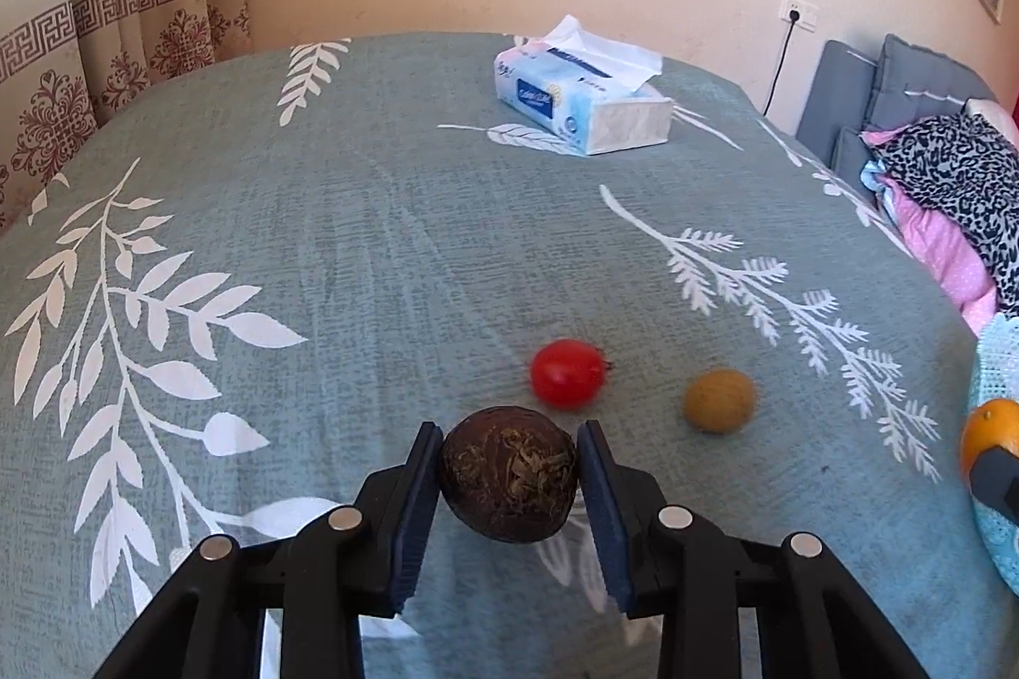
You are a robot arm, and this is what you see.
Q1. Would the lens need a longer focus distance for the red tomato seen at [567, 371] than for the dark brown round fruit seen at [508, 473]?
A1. Yes.

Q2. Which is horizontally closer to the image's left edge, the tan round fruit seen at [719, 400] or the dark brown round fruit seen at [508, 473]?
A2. The dark brown round fruit.

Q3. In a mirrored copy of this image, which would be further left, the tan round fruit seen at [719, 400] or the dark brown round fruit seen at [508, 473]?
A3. The tan round fruit.

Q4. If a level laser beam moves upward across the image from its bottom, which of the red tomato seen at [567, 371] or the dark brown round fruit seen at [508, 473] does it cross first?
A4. The dark brown round fruit.

